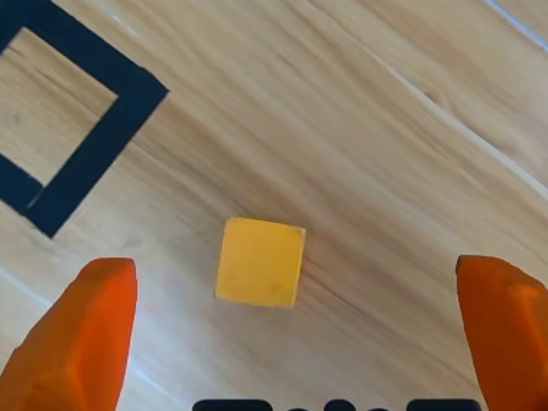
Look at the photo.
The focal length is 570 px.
How far does the spot at (x=511, y=75) sit from the yellow cube seen at (x=260, y=262)?
a. 11.4 cm
b. 18.2 cm
=> b. 18.2 cm
Give an estimate of the distance between the spot at (x=529, y=100) and the spot at (x=210, y=190).
a. 34.7 cm
b. 19.1 cm
=> b. 19.1 cm
Tell me the distance between the camera and the yellow cube seen at (x=260, y=262).
a. 10.2 cm
b. 17.1 cm
c. 48.2 cm
d. 28.8 cm
=> d. 28.8 cm
Guess how far the spot at (x=529, y=100) is from the lens.
a. 33.0 cm
b. 74.1 cm
c. 49.5 cm
d. 22.1 cm
=> a. 33.0 cm
What is the Euclidean distance between the spot at (x=438, y=222) and the spot at (x=71, y=275)?
a. 58.9 cm
b. 12.0 cm
c. 34.7 cm
d. 20.4 cm
=> d. 20.4 cm
